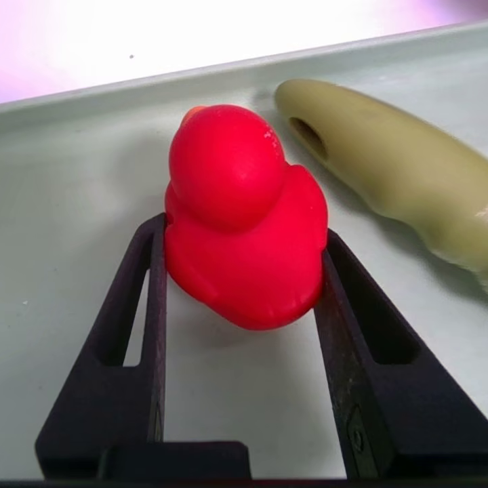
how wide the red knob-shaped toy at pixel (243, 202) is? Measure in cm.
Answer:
4.6 cm
